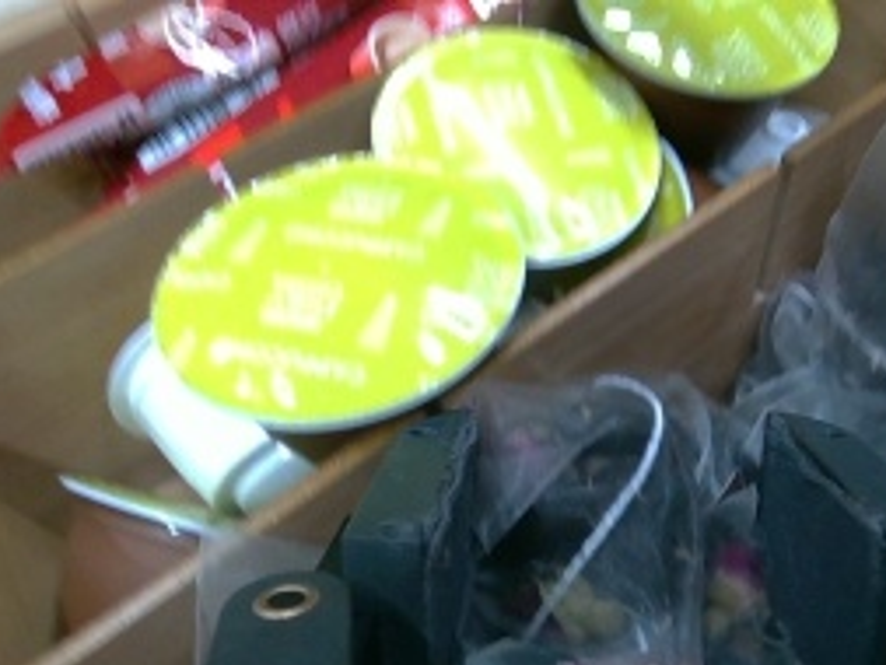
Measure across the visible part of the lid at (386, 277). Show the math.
Real size ≈ 5.1 cm
Edge pixels: (164, 351), (516, 234)
Size in the image = √((516 − 164)² + (351 − 234)²) = 371 px
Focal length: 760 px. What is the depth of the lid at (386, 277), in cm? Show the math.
Distance from the camera = focal length × real size / size in the image = 760 × 5.1 / 371 = 10.4 cm
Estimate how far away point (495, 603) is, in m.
0.092
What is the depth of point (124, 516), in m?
0.116
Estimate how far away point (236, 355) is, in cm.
10.0
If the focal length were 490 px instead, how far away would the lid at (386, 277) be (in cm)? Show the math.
Distance from the camera = focal length × real size / size in the image = 490 × 5.1 / 371 = 6.7 cm
